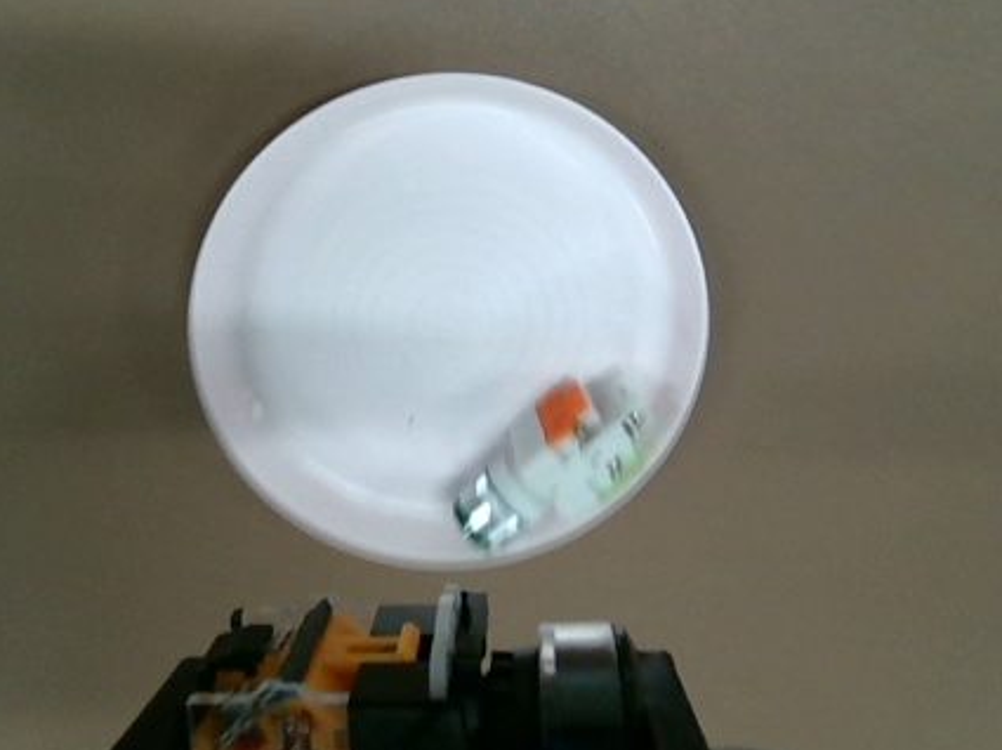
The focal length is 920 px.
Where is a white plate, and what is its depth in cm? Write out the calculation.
Location: (449, 244)
Edge pixels: (189, 320), (708, 320)
Size in pixels = 708 − 189 = 519 px
True size ≈ 18.5 cm
Distance = focal length × true size / size in pixels = 920 × 18.5 / 519 = 32.8 cm
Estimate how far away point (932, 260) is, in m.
0.347
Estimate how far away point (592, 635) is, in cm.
14.1
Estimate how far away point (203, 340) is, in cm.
32.3
